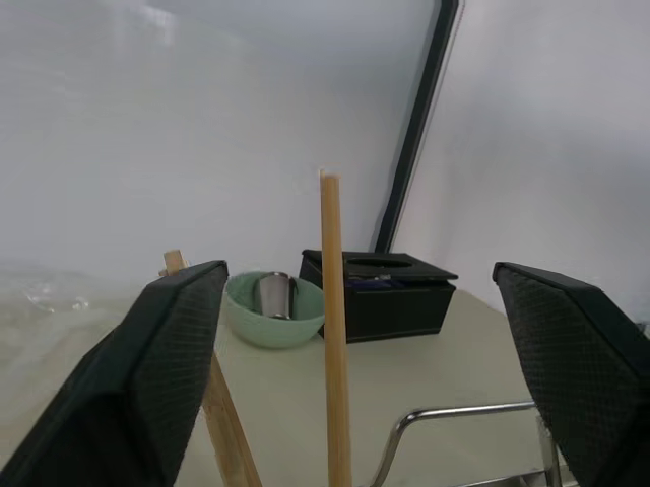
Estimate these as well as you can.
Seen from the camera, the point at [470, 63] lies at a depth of 80.5 cm.
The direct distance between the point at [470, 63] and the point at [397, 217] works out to 35.1 cm.
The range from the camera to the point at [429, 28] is 81.1 cm.
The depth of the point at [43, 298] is 39.7 cm.
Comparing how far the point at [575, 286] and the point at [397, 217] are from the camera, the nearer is the point at [575, 286].
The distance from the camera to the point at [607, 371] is 6.3 cm.
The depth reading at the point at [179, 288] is 7.4 cm.
